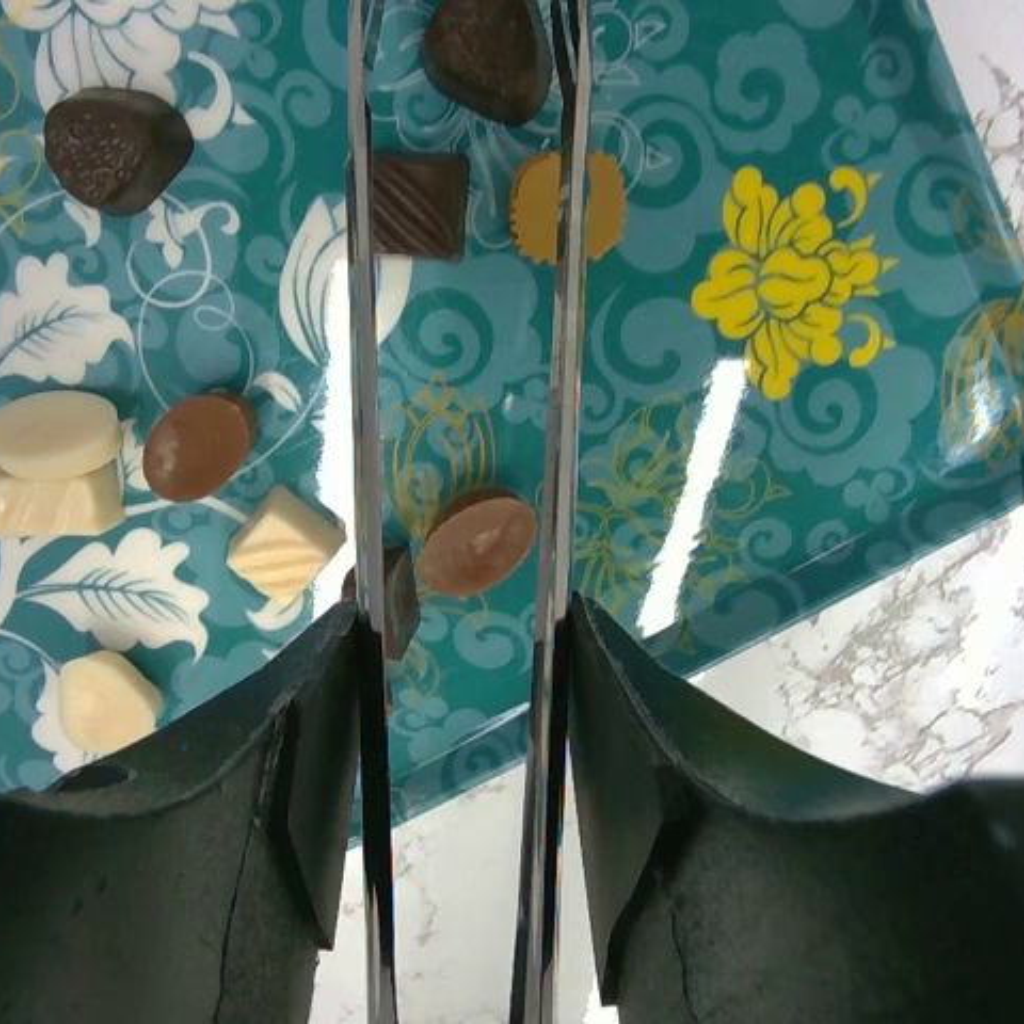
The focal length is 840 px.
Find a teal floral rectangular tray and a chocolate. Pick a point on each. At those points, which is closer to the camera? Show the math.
Teal floral rectangular tray: at (826, 378), depth ~ 23.5 cm
Chocolate: at (120, 144), depth ~ 20.3 cm
Depths: 20.3 < 23.5
Closer: chocolate
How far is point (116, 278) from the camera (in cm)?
22.9
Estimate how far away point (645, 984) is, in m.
0.081
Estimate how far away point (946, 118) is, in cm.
20.2
